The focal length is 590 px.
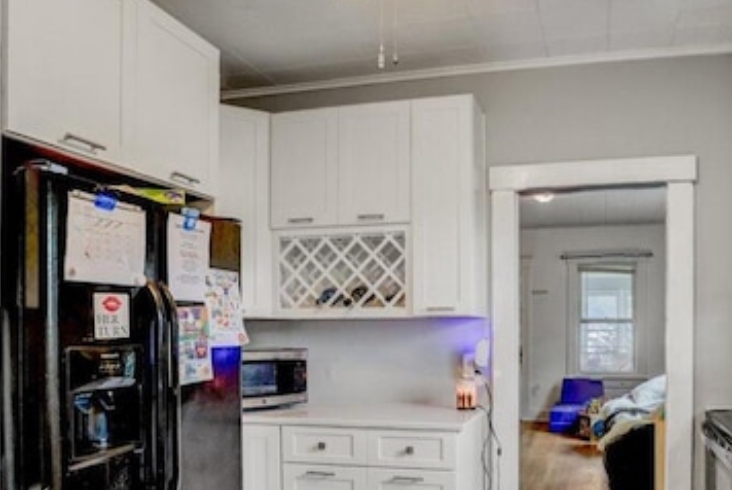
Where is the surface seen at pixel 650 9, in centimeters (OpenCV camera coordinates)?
(119, -98, 241)

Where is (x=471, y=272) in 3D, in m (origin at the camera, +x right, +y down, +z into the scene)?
(0.51, 0.13, 2.73)

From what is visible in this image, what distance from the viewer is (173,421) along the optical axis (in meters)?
1.83

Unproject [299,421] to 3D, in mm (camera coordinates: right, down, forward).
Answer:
(-284, 787, 2633)

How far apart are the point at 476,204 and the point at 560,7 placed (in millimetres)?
912

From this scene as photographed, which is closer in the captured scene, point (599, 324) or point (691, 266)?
point (691, 266)

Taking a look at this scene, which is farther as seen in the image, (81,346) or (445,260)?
(445,260)

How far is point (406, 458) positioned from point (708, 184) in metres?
1.90

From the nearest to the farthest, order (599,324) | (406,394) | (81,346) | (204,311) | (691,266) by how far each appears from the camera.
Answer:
(81,346)
(204,311)
(691,266)
(406,394)
(599,324)

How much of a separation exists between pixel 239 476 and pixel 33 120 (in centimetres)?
134

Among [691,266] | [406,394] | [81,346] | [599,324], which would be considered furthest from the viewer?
[599,324]

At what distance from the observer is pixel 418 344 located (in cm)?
306

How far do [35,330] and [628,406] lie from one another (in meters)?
4.87

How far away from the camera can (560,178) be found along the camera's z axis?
112 inches

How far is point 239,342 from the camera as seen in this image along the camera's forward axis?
2.27m

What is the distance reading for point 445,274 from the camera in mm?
2759

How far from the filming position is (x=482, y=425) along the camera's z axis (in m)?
2.75

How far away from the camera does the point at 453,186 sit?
2777mm

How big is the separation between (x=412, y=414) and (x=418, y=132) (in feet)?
4.35

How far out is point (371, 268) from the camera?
9.86ft

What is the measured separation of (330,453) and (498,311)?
41.7 inches

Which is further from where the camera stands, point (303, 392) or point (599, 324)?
point (599, 324)
